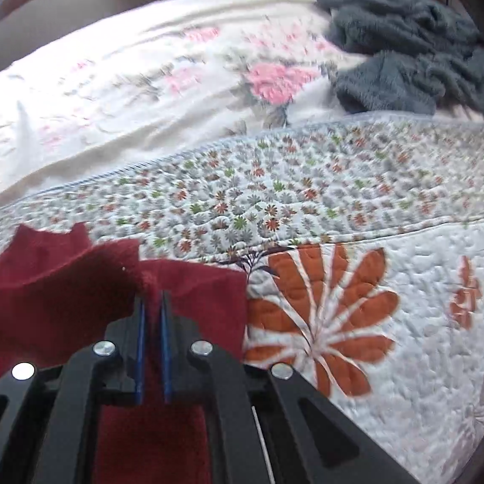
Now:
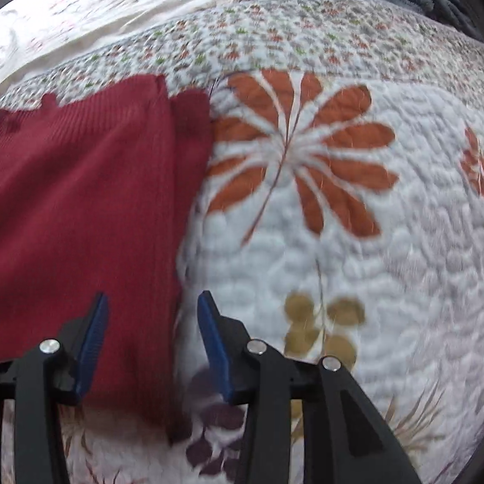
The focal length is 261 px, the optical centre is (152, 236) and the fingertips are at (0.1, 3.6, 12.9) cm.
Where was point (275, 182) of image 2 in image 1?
[302, 369]
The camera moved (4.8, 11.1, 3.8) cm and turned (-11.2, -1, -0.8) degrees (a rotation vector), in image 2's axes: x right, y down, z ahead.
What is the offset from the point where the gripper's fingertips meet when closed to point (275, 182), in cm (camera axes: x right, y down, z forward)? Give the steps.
Same point in image 1: (302, 369)
Lens distortion: too large to triangulate
Depth by eye ≈ 14.8 cm
Right of the camera ≈ 7.7 cm
Down from the camera ≈ -3.4 cm
Offset = (right, down, depth) − fingertips = (7.7, -3.4, 14.8) − (0.1, 3.6, 12.9) = (7.6, -7.0, 1.9) cm
If I closed now, would that point be between the fingertips? no
